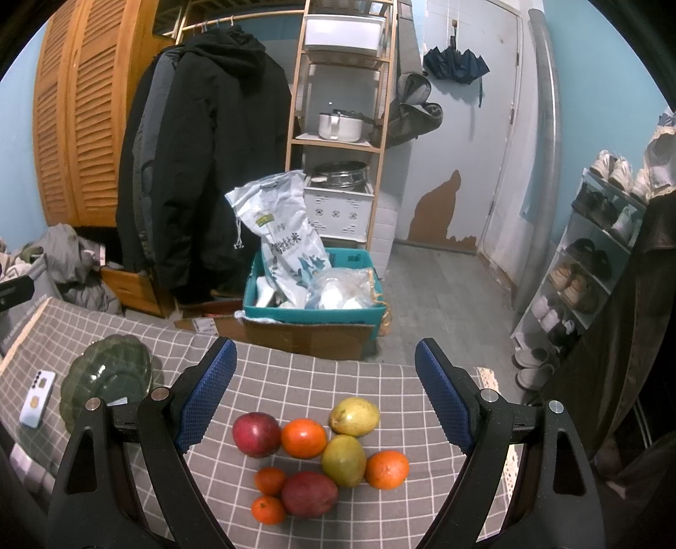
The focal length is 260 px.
**Question:** Tell me the distance from the viewpoint to the fruits near x=344, y=461. Answer in cm.
**Answer:** approximately 27.9 centimeters

**Question:** Say which is nearer to the lens: the spot at pixel x=177, y=94 or the spot at pixel x=269, y=63.
**Answer:** the spot at pixel x=177, y=94

**Question:** Depth reading at the spot at pixel x=385, y=193 (cm)?
**Answer:** approximately 111.2 centimeters

**Question:** In this picture, how far from the camera is the spot at pixel x=549, y=313 (cm)?
**Answer:** approximately 81.0 centimeters

**Question:** Which is nearest the camera out of the spot at pixel x=301, y=311 and the spot at pixel x=492, y=244?
**Answer:** the spot at pixel x=301, y=311

**Question:** the depth at the spot at pixel x=344, y=309 (cm)?
**Answer:** approximately 62.2 centimeters

**Question:** The fruits near x=344, y=461 to the spot at pixel x=301, y=311, how far (cm)?
**Answer:** approximately 37.6 centimeters

**Question:** what's the real distance the spot at pixel x=385, y=193 to the spot at pixel x=344, y=309
Answer in cm.
**Answer:** approximately 69.7 centimeters

